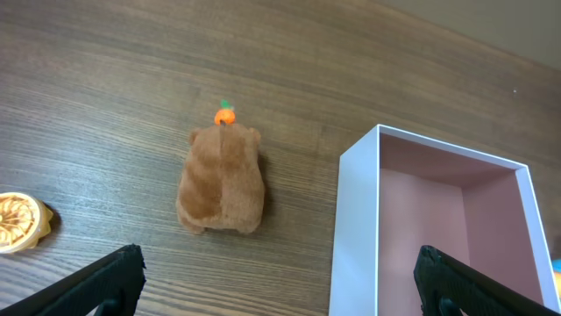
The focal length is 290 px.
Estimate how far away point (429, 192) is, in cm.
38.2
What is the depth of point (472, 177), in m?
0.360
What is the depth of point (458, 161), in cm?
32.9
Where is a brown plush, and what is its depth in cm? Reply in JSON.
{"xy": [221, 196], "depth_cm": 23.4}
